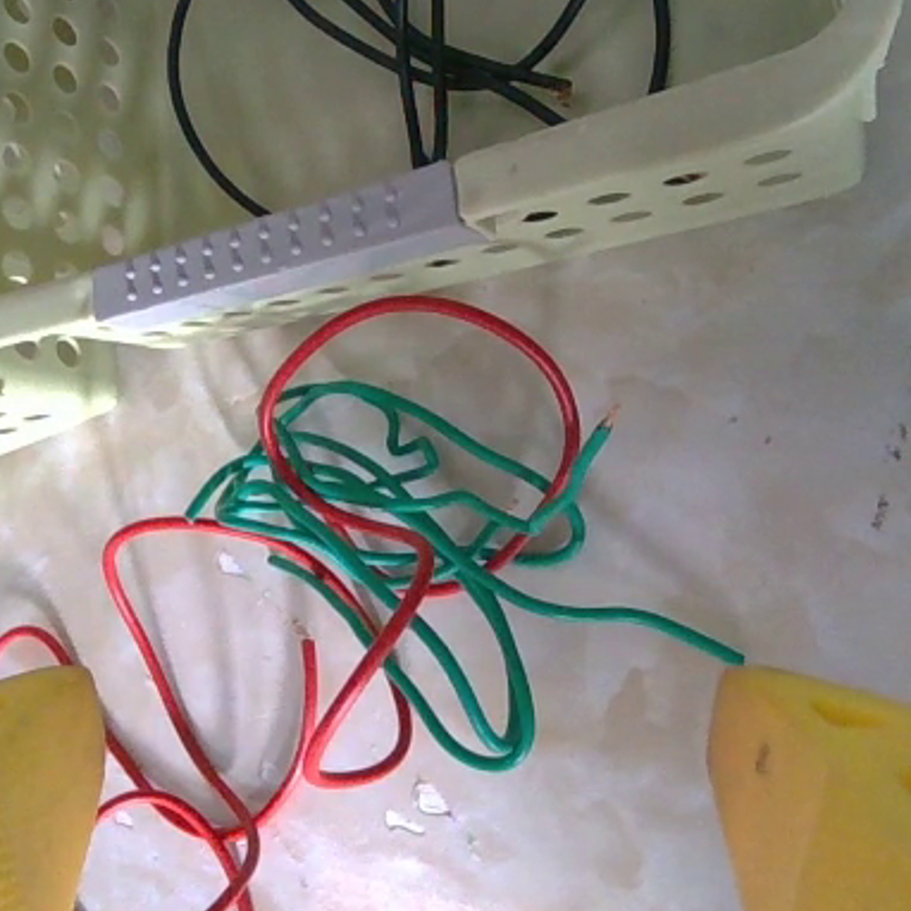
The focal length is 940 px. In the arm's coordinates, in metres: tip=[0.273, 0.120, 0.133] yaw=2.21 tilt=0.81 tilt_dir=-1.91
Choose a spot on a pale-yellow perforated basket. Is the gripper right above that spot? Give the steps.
Pale-yellow perforated basket: at (688, 163)
Going straight down, the gripper lands at: (699, 623)
Error right in the image ≈ 0.022 m
Error up in the image ≈ 0.070 m
Image right, in the arm's axes = (cos(yaw), sin(yaw)) = (cos(2.21), sin(2.21)) = (-0.597, 0.803)
Image up, in the arm's axes = (-sin(yaw), cos(yaw)) = (-0.803, -0.597)
Move = error right · image right + error up · image up = 0.022 · (-0.597, 0.803) + 0.070 · (-0.803, -0.597) = (-0.069, -0.024) m
Goal = tip + move = (0.273, 0.120) + (-0.069, -0.024) = (0.204, 0.096) m
Length of the move = √((-0.069)² + (-0.024)²) = 0.073 m
Lined up (within 0.02 m)? 0.073 ≥ 0.02, so no
